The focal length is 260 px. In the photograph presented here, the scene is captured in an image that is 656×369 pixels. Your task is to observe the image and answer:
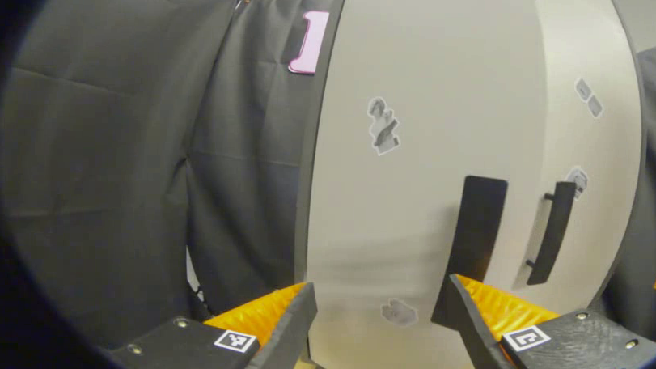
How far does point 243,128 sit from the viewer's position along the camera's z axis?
1.073 ft

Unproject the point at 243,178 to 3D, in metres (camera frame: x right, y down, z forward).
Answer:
(-0.114, -0.007, 0.334)

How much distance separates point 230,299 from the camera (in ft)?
1.166

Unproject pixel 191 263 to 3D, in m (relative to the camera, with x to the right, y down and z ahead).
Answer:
(-0.218, 0.143, 0.349)

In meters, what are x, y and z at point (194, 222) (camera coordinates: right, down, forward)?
(-0.197, 0.068, 0.341)

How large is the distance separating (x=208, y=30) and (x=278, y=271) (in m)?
0.416

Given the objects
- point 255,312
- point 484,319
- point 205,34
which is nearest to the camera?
point 484,319

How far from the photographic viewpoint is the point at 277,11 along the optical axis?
0.309m

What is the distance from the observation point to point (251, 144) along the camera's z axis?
32.8 cm

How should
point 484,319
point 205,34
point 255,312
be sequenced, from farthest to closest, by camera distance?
point 205,34 → point 255,312 → point 484,319

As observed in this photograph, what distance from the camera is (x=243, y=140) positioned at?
32.9cm

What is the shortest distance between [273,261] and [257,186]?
11.9cm

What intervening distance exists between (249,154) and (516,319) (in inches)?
13.04

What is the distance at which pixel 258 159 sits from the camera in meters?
0.330

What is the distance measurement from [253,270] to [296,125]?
0.238 m

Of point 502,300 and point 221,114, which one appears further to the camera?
point 221,114

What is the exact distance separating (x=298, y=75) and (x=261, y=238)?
0.249 metres

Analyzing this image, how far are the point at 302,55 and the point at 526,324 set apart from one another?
1.210ft

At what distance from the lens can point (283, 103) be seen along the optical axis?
0.316m

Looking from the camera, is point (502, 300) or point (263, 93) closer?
point (502, 300)

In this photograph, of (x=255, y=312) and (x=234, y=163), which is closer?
(x=255, y=312)

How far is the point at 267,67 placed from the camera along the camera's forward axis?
31.6 cm

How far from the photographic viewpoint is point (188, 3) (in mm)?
252
